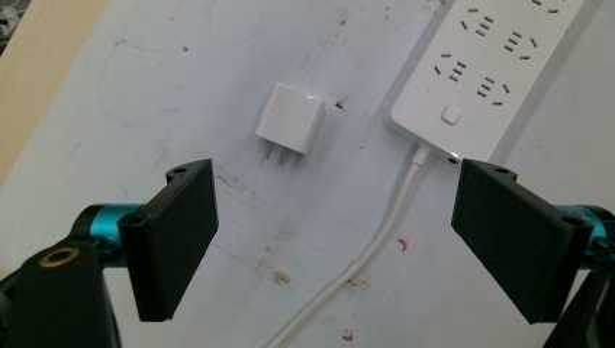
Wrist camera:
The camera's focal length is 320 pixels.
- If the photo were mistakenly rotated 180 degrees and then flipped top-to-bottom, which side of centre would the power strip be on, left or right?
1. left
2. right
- 1. left
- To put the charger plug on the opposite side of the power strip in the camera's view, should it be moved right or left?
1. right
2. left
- 1. right
